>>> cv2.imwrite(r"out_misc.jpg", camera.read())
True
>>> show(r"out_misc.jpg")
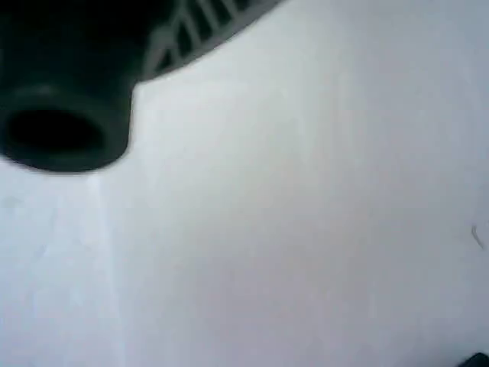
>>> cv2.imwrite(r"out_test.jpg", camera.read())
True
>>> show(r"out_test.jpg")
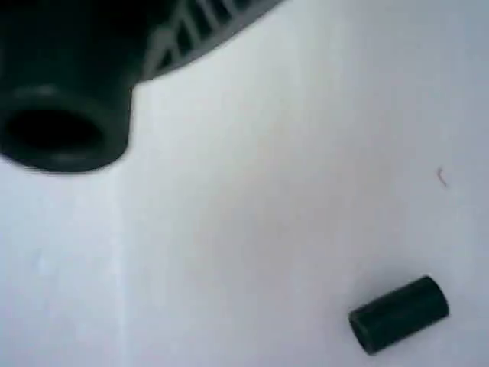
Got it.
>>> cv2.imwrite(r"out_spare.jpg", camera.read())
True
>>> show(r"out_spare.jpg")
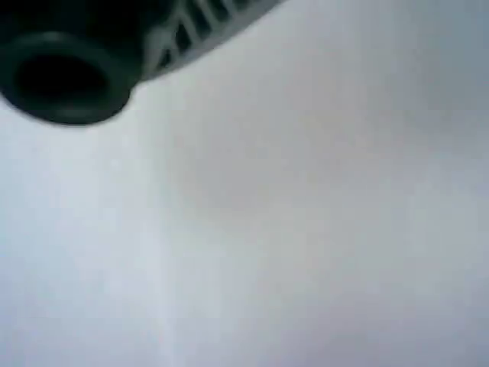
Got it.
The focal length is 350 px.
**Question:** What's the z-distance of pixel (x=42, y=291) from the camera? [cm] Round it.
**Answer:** Somewhere near 24 cm.

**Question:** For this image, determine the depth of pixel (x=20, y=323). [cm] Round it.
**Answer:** Maybe 23 cm.

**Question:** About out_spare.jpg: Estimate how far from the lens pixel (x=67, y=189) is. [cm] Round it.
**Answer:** That's 25 cm.

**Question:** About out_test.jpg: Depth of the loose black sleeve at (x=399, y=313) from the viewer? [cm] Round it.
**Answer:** 25 cm from the camera.

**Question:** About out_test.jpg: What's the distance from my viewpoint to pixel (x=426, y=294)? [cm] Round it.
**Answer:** It's 25 cm away.

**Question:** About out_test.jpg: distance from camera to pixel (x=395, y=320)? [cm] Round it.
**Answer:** It's roughly 25 cm from the lens.

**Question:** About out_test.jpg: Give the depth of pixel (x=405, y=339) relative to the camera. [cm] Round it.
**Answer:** Close to 26 cm.

